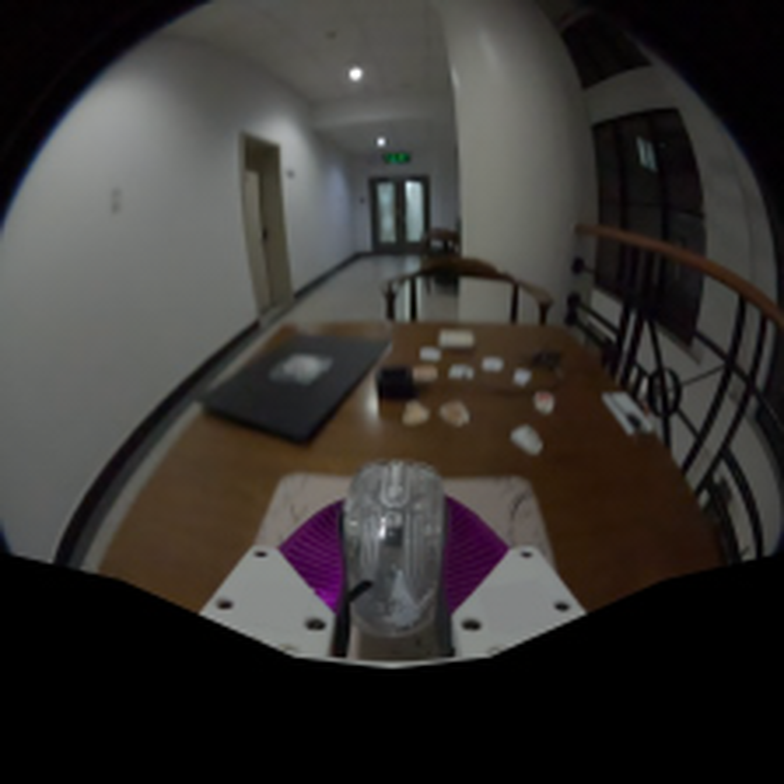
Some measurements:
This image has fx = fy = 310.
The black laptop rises 0.7 inches from the work surface.
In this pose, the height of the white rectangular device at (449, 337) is 0.7 inches.
